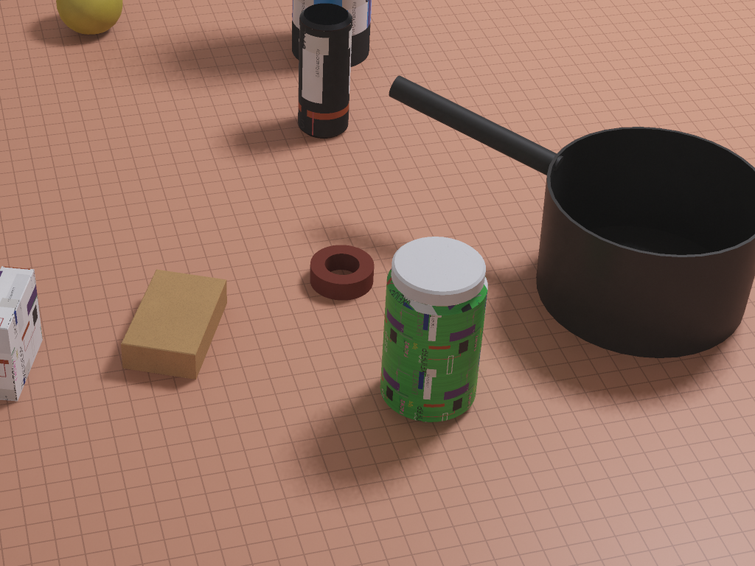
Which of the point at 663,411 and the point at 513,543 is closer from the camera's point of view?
the point at 513,543

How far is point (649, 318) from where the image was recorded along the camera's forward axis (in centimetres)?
134.2

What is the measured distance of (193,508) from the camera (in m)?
1.206

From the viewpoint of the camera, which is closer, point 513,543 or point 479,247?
point 513,543

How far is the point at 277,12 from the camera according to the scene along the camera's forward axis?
1827 mm

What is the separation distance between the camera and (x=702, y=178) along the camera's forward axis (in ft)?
4.794

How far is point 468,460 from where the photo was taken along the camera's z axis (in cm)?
126.0

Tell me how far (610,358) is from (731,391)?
107 millimetres

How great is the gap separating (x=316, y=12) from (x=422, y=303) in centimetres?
45.9

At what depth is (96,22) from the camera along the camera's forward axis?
68.28 inches

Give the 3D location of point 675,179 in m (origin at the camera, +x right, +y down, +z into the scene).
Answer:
(0.283, -0.098, 1.476)

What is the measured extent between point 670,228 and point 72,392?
0.596 metres

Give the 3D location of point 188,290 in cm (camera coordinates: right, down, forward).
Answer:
(-16.7, 0.6, 137.0)

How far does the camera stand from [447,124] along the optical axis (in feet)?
4.705

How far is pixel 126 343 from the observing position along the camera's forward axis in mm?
1311

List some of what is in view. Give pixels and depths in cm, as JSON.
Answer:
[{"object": "box", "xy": [175, 324], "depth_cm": 133.3}, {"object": "pot", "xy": [638, 211], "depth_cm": 150.7}]

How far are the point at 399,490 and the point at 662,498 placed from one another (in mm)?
209

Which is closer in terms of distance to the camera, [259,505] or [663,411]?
[259,505]
